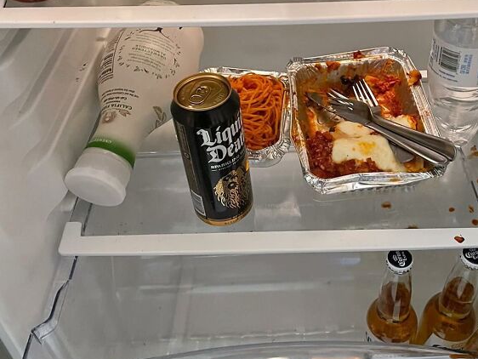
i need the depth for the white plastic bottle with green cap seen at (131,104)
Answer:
Roughly 38.7in.
